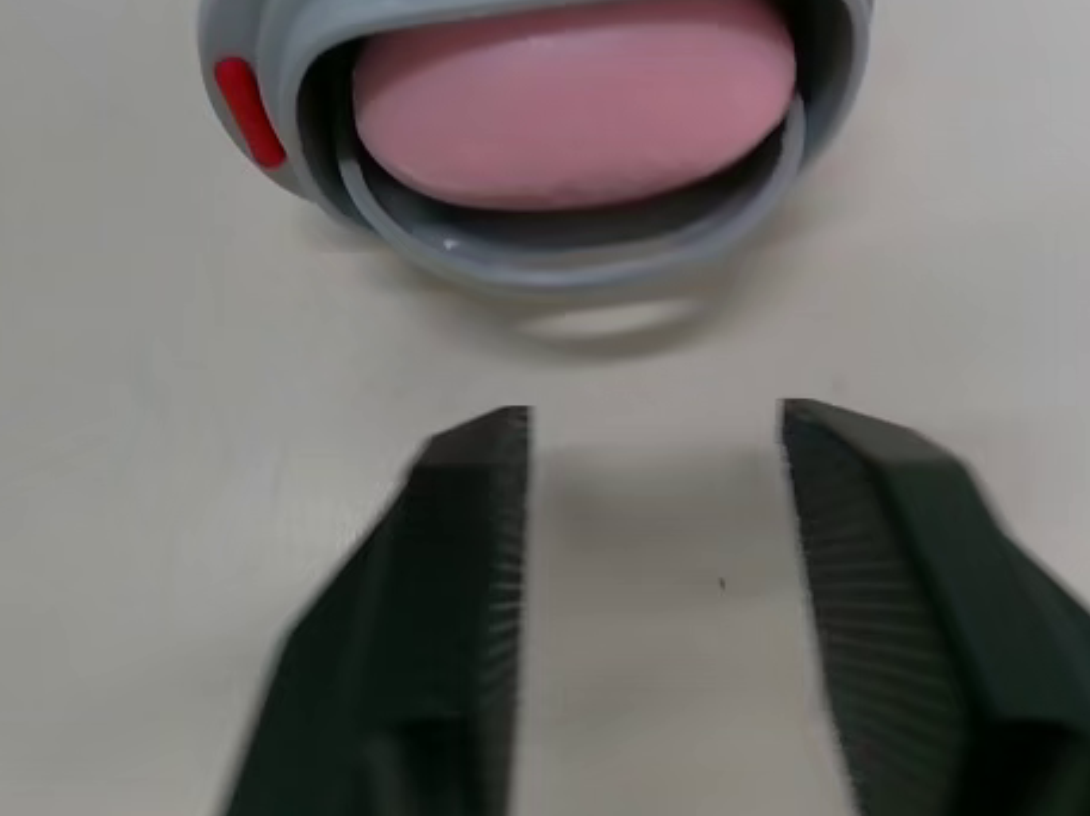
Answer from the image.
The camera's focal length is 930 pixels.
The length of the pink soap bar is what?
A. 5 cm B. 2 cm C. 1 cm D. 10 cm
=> A
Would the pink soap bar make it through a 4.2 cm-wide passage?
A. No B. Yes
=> B
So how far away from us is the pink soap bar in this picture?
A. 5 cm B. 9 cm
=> B
